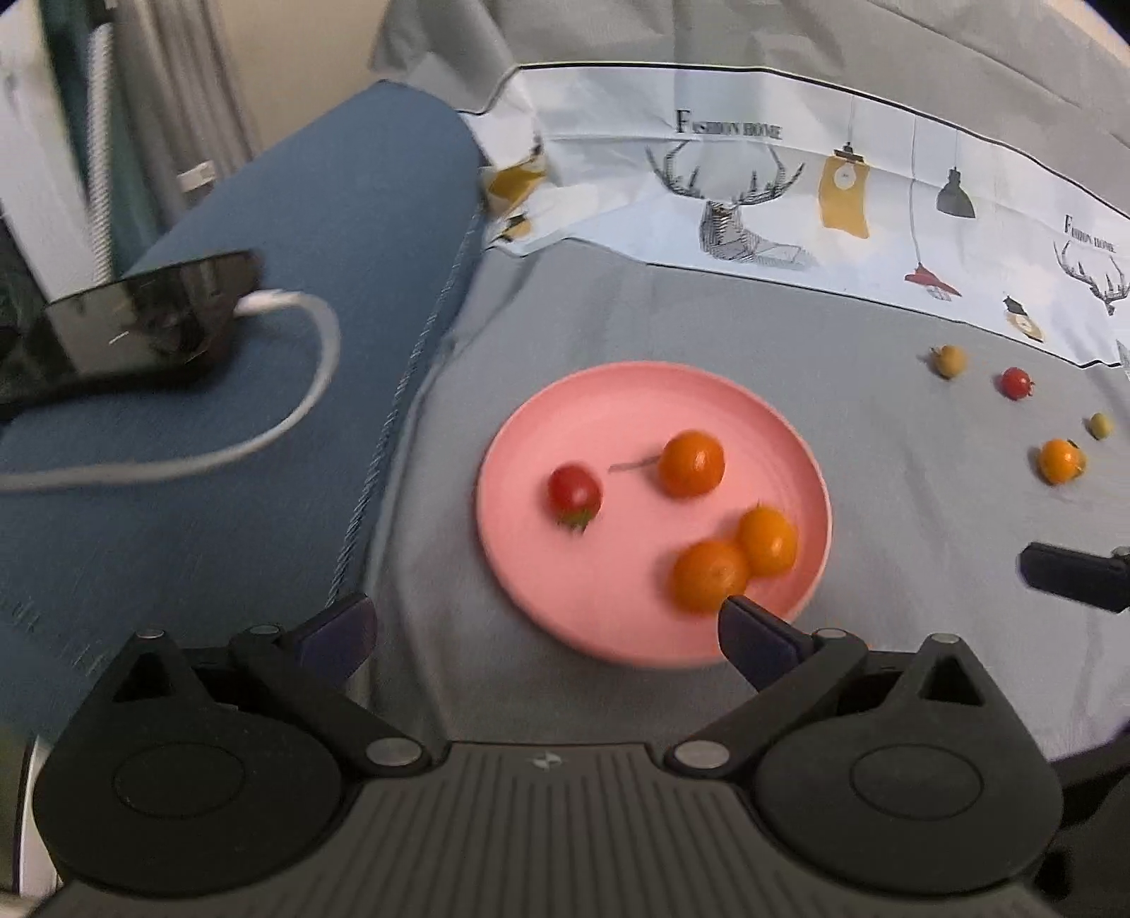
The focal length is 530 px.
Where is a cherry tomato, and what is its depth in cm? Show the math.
Position in the image: (574, 489)
Opposite edges: (549, 476), (596, 515)
Apparent span = √((596 − 549)² + (515 − 476)²) = 61 px
Real span ≈ 3.3 cm
Depth = focal length × real span / apparent span = 530 × 3.3 / 61 = 28.7 cm
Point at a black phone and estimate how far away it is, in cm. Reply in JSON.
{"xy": [150, 330], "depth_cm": 16.5}
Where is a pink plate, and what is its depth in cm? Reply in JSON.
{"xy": [594, 587], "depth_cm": 27.1}
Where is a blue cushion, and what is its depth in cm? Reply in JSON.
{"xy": [359, 212], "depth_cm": 28.6}
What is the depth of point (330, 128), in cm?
35.1
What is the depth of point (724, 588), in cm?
24.7
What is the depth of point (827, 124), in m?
0.440
